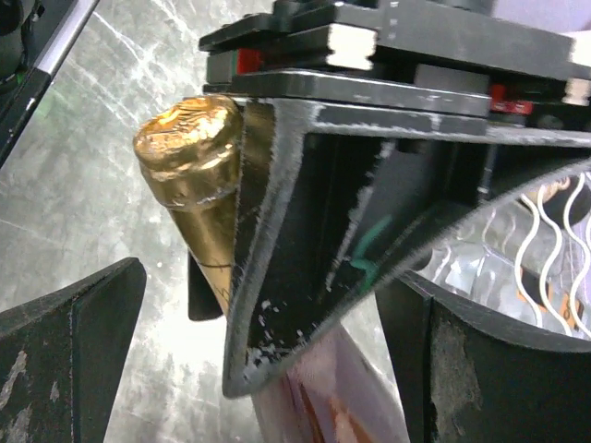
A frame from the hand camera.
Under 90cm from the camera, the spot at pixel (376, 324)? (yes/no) Yes.
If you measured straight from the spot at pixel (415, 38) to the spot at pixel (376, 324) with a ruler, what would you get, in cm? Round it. 33cm.
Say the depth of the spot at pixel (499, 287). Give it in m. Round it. 0.39m.
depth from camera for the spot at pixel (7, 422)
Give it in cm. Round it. 7cm.
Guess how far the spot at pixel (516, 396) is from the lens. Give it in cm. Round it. 7cm.
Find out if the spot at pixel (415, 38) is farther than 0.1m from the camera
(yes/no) No.
